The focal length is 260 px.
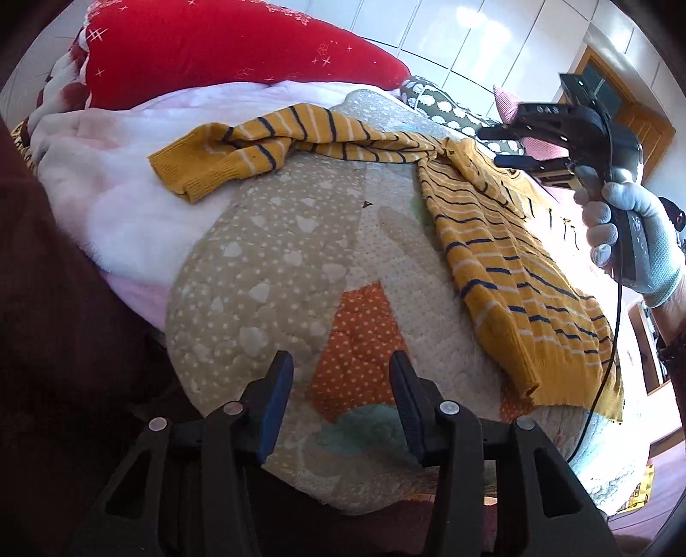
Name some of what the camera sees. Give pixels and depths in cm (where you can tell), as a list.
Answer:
- yellow striped sweater (506, 257)
- white blanket (112, 206)
- patchwork quilt (275, 274): 15.4 cm

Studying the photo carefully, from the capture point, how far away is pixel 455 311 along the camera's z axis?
7.09 inches

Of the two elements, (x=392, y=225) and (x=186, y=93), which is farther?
(x=186, y=93)

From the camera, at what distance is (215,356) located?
0.14 m

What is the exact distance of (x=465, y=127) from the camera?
22.80 inches

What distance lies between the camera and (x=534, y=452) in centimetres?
5.0

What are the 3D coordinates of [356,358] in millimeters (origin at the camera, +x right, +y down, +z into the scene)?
(8, 40, 146)

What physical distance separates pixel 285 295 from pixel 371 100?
0.55 meters

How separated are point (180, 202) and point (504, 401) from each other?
28.3 centimetres

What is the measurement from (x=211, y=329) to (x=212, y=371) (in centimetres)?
2.7

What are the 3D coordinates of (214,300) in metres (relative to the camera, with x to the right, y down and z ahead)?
(-0.074, 0.007, 0.141)

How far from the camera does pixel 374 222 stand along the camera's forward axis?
204mm

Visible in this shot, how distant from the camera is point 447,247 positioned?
199 millimetres

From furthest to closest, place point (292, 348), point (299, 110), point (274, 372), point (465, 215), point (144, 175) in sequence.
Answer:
point (465, 215), point (299, 110), point (144, 175), point (292, 348), point (274, 372)

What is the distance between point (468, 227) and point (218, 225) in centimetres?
23.3

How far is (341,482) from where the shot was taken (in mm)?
180

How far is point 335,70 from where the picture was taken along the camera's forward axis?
0.49 metres

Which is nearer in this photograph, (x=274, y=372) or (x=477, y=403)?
(x=274, y=372)
